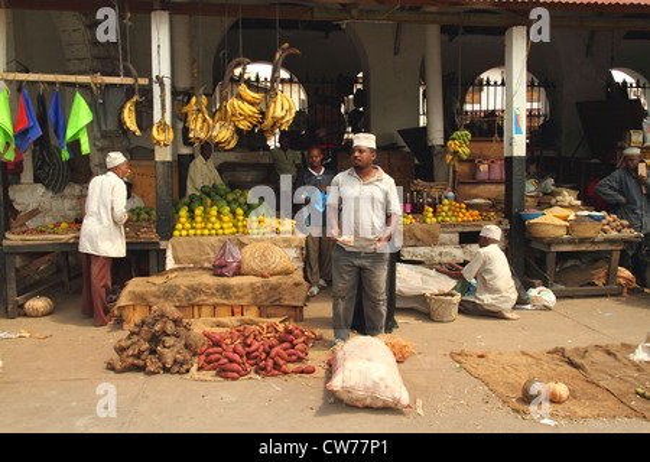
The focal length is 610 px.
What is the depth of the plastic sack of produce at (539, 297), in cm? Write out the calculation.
Edge pixels: (527, 297), (556, 297)
True size ≈ 35.0 cm
Size in pixels = 556 - 527 = 29 px
Depth = focal length * true size / size in pixels = 610 * 35.0 / 29 = 736.2 cm
